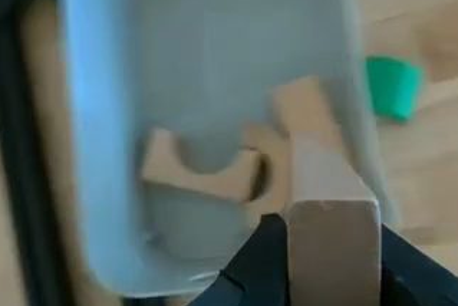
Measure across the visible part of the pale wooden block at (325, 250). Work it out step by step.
Actual span ≈ 1.6 cm
Edges: (287, 250), (381, 250)
Span in pixels = 381 - 287 = 94 px
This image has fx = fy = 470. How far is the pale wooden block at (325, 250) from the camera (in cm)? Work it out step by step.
Distance = focal length · actual span / span in pixels = 470 · 1.6 / 94 = 8.0 cm
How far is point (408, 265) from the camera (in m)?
0.081
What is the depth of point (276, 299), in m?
0.070
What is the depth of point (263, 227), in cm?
10.1
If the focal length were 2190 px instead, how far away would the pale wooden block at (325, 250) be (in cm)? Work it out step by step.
Distance = focal length · actual span / span in pixels = 2190 · 1.6 / 94 = 37.3 cm
